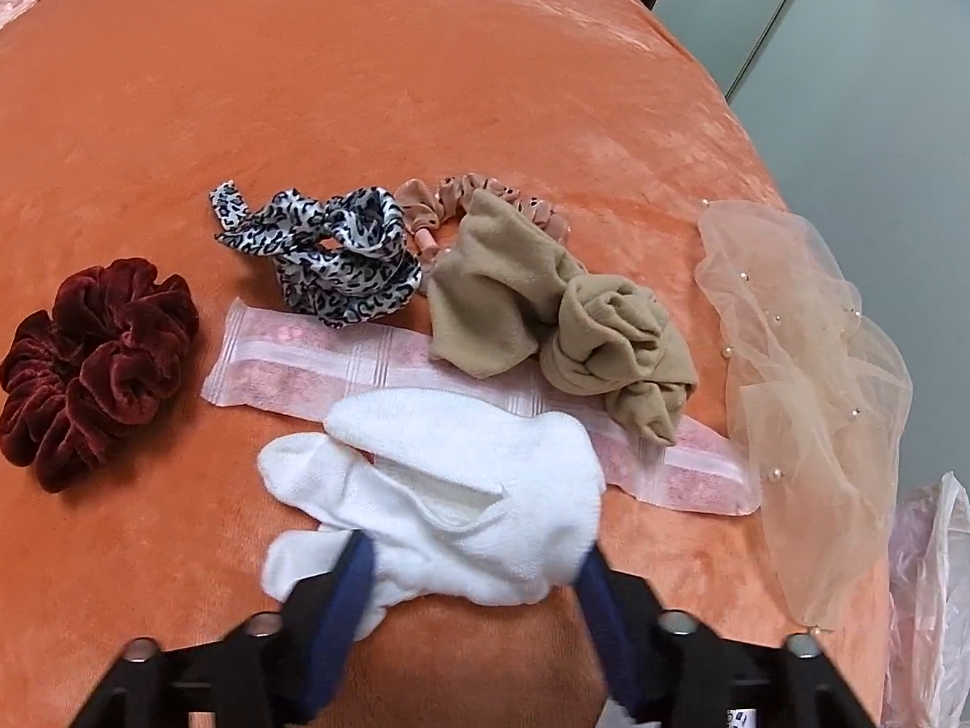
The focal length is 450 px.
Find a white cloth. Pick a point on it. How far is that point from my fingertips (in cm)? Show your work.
Where the fingertips would meet: pixel (467, 537), depth ~ 13.1 cm
White cloth: pixel (476, 503), depth ~ 11.6 cm
Forward = object depth - fingertip depth = 11.6 - 13.1 = -1.5 cm
Right of the fingertips ~ 0.2 cm
Down from the fingertips ~ -1.3 cm
Total distance = sqrt(forward**2 + right**2 + down**2) = sqrt((-1.5)**2 + 0.2**2 + (-1.3)**2) = 2.0 cm
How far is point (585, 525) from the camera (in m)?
0.109
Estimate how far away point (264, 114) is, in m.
0.184
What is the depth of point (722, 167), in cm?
27.9
